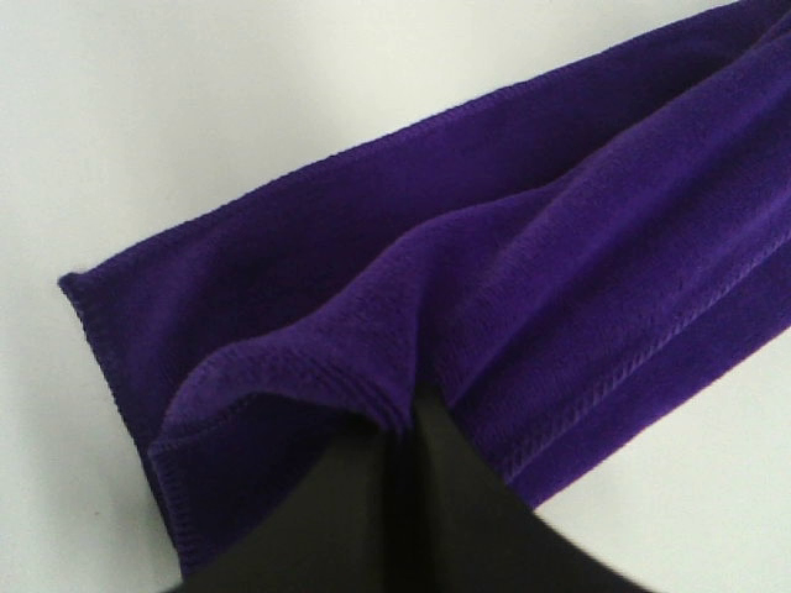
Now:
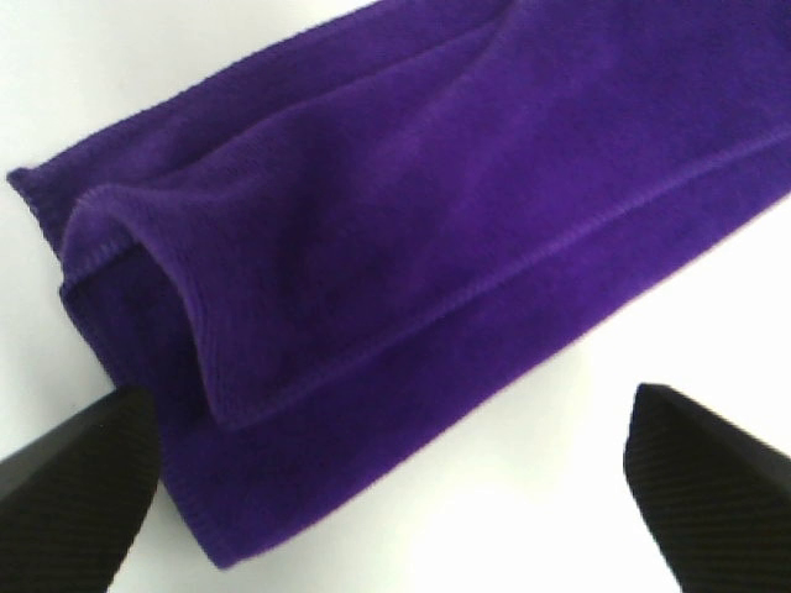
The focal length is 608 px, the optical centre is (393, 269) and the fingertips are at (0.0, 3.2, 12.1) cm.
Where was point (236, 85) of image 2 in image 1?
[274, 202]
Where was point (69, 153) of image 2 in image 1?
[117, 260]
